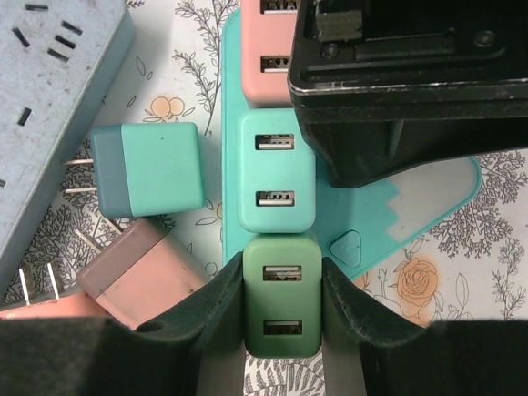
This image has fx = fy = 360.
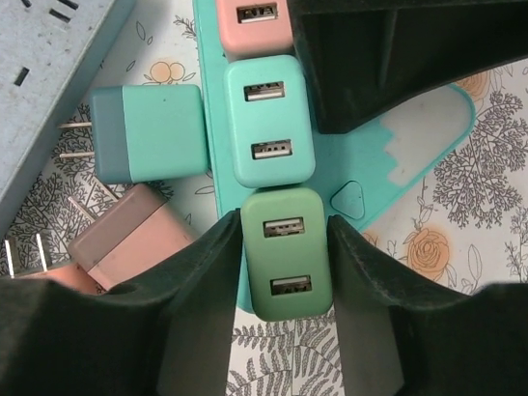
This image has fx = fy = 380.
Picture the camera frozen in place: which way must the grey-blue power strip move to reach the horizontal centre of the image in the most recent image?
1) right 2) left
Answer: 1)
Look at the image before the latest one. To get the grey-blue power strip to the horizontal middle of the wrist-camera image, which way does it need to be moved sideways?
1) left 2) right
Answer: 2)
